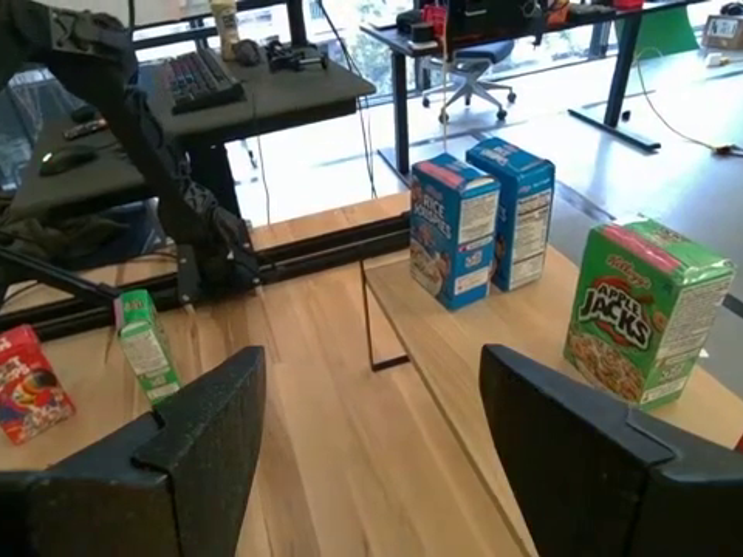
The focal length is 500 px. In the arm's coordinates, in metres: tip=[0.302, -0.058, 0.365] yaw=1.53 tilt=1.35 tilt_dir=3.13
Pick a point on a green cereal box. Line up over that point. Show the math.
Green cereal box: pixel (653, 285)
Spot straight below the gripper: below the image
Offset right in the image ≈ 0.171 m
Offset up in the image ≈ 0.168 m
Image right, in the arm's axes = (cos(yaw), sin(yaw)) = (cos(1.53), sin(1.53)) = (0.041, 0.999)
Image up, in the arm's axes = (-sin(yaw), cos(yaw)) = (-0.999, 0.041)
Move = offset right × image right + offset up × image up = 0.171 × (0.041, 0.999) + 0.168 × (-0.999, 0.041) = (-0.161, 0.178) m
Target = tip + move = (0.302, -0.058) + (-0.161, 0.178) = (0.141, 0.120) m
Length of the move = √((-0.161)² + 0.178²) = 0.240 m
Lined up already (within 0.02 m)? 0.240 ≥ 0.02, so no
